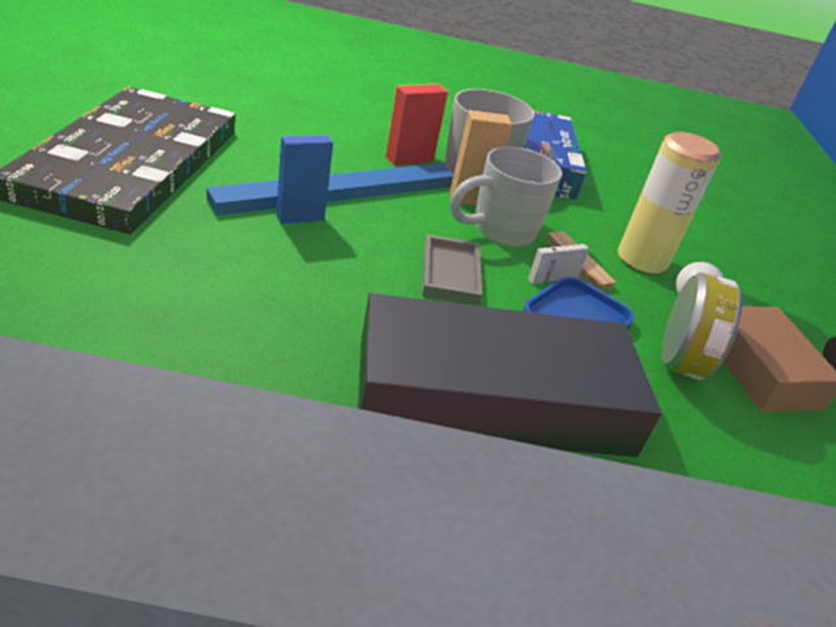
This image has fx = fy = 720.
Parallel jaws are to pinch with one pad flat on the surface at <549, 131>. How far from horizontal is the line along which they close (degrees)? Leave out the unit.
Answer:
90
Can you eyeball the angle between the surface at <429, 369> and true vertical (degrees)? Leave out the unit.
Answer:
90
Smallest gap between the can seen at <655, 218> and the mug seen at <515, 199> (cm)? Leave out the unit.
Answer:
8.1
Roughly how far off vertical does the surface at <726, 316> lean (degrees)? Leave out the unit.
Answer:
50
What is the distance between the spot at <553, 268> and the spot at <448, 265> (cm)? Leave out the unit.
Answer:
9.8
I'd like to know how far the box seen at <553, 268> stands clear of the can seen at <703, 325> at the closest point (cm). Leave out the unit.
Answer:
9.4
